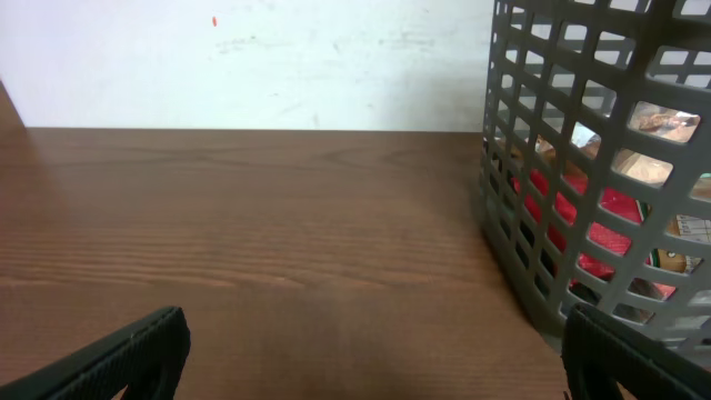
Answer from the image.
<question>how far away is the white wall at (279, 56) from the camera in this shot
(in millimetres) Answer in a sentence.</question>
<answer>The white wall at (279, 56) lies at roughly 556 mm from the camera.</answer>
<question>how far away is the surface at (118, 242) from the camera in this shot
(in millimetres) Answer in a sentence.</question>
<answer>The surface at (118, 242) lies at roughly 368 mm from the camera.</answer>
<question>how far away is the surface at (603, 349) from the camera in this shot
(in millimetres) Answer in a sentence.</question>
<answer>The surface at (603, 349) lies at roughly 67 mm from the camera.</answer>
